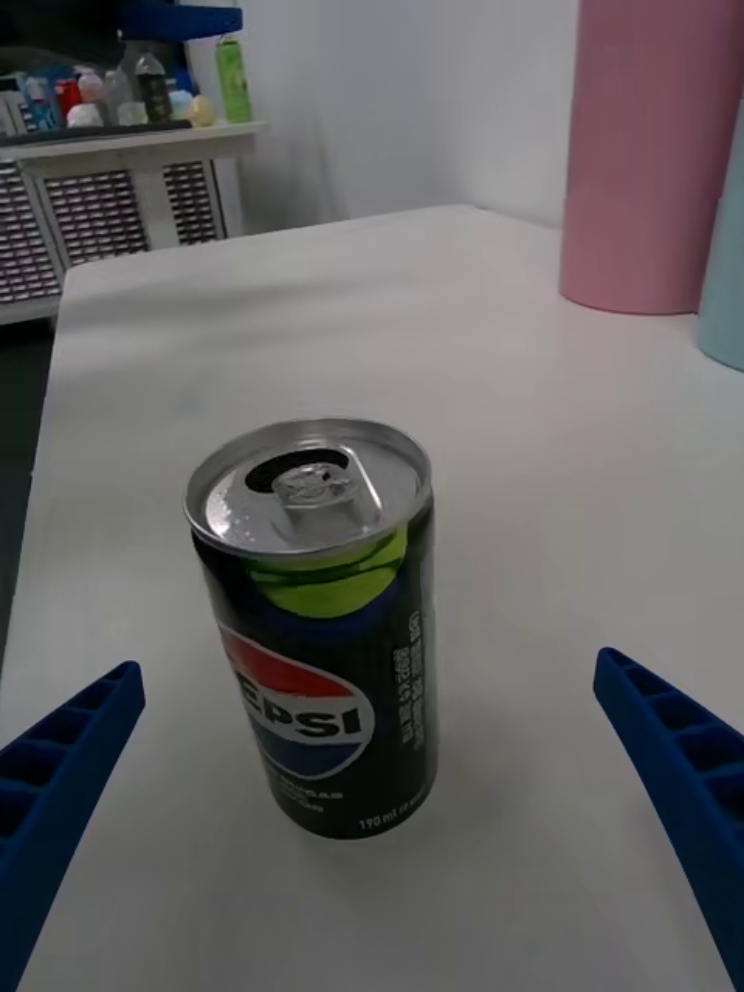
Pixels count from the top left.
From the image, the width of the can is estimated at 1.9 inches.
The estimated length of the can is 4.4 inches.
